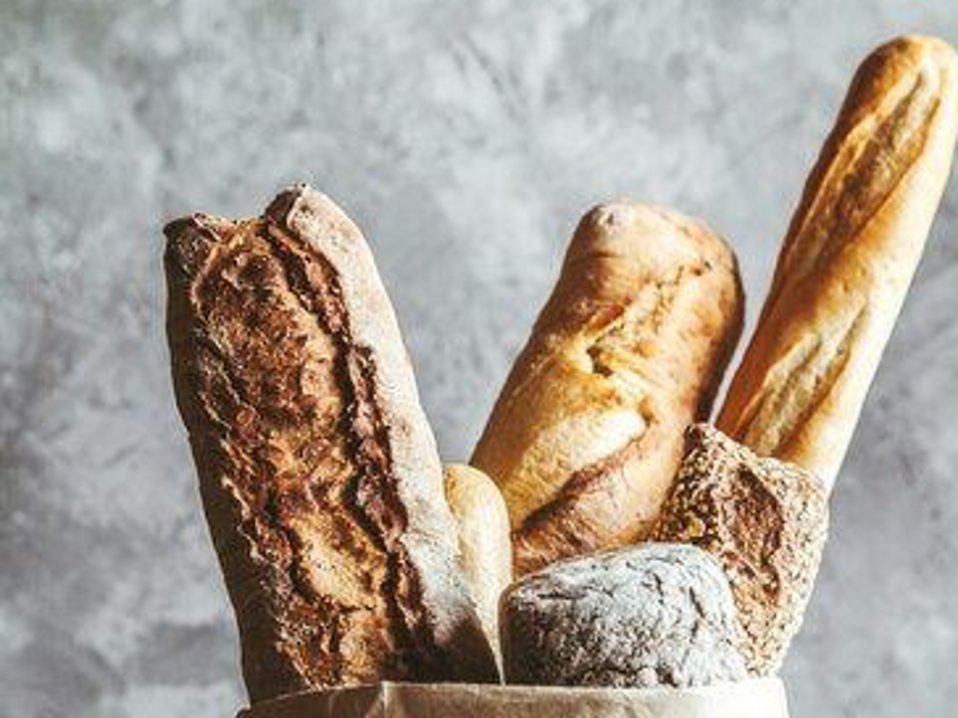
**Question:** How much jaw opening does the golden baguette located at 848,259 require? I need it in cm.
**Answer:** 6.6 centimetres

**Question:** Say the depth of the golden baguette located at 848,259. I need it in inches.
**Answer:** 59.4 inches

